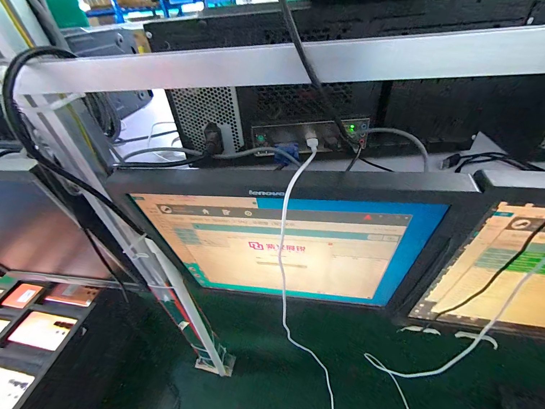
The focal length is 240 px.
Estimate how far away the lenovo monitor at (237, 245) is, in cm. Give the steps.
Edge pixels: (109, 194), (480, 198)
Actual span: about 53.0 cm
Span in the image = sqrt((480 - 109)^2 + (198 - 194)^2) = 371 px
Distance from the camera = focal length * actual span / span in the image = 240 * 53.0 / 371 = 34.3 cm
